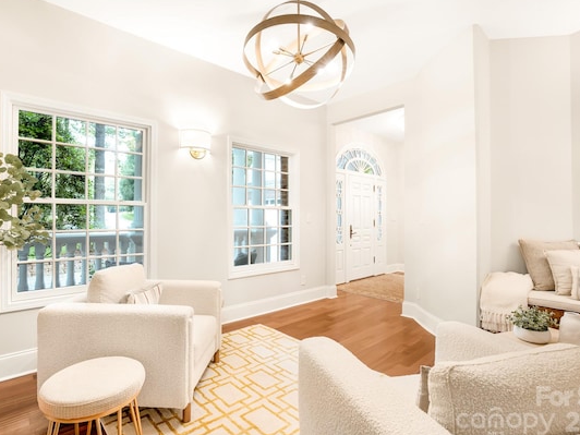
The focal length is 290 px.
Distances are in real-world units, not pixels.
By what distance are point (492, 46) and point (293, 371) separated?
3.60 metres

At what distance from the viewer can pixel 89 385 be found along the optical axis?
1.39 m

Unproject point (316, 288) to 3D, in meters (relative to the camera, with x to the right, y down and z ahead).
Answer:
(0.41, 1.06, 4.34)

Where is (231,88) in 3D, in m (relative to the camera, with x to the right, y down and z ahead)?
(-0.68, -1.53, 3.50)

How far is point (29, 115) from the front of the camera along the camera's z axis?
247 cm

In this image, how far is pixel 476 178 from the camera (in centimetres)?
262

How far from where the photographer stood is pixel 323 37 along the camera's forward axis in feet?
9.17

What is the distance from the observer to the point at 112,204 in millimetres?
2821

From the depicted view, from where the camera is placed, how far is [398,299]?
14.1 ft

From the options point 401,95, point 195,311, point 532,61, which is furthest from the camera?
point 401,95

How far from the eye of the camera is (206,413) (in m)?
1.82

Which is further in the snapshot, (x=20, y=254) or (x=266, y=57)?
(x=266, y=57)

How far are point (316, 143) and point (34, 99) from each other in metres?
3.14

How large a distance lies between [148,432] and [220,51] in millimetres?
3306

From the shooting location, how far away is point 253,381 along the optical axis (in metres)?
2.17

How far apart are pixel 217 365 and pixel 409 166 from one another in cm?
306

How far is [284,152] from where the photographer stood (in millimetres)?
4017

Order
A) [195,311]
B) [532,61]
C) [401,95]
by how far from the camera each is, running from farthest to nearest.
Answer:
[401,95], [532,61], [195,311]

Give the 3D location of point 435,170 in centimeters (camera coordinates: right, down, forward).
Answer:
(159, -51, 312)

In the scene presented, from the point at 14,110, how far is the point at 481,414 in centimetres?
337

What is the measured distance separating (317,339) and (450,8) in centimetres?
286
